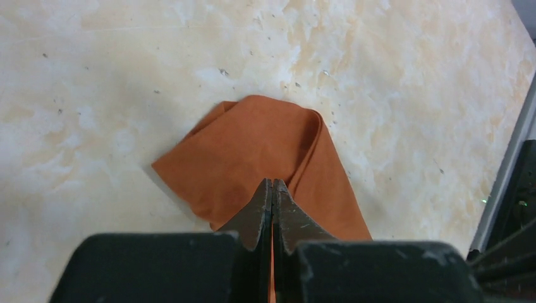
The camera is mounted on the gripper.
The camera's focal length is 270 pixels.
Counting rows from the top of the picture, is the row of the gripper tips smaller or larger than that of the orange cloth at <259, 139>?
larger
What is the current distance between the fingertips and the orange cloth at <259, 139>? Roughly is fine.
4 centimetres
